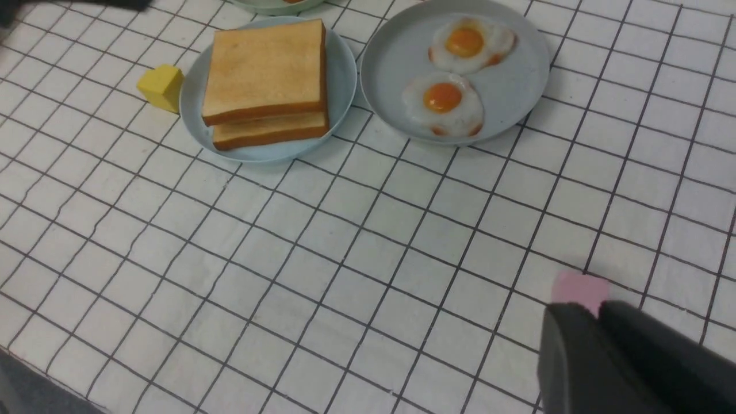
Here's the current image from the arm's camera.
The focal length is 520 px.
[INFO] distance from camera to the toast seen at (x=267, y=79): 20.2 in
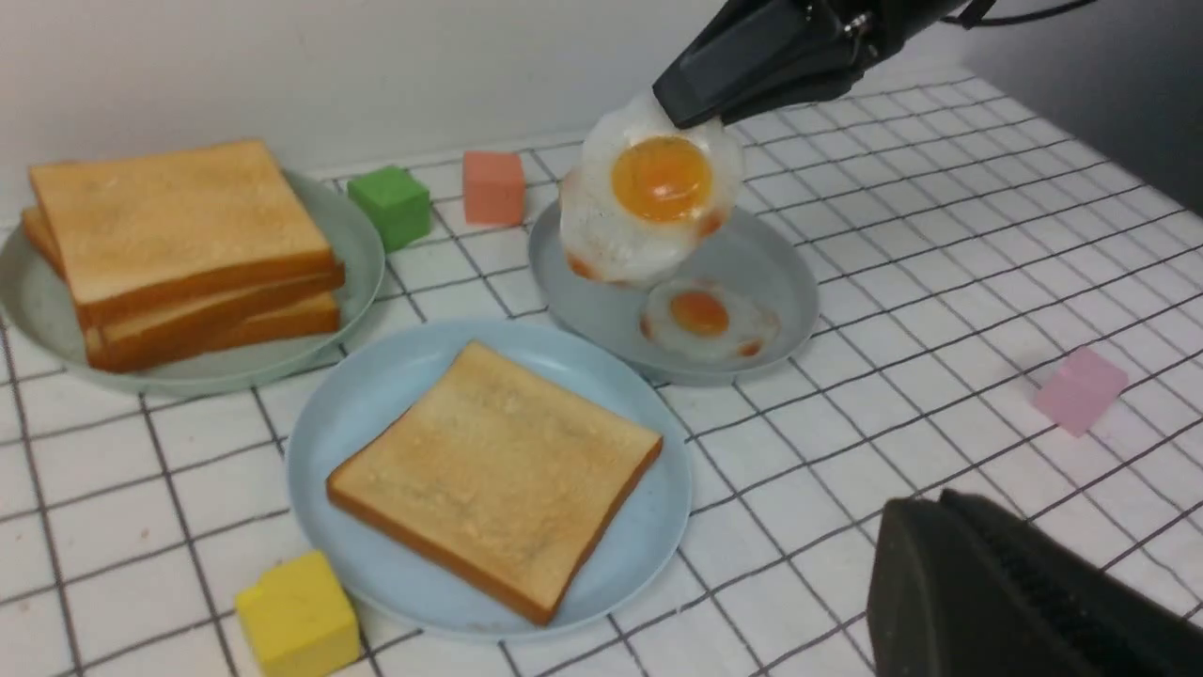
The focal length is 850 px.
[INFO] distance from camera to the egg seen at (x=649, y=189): 13.1 in
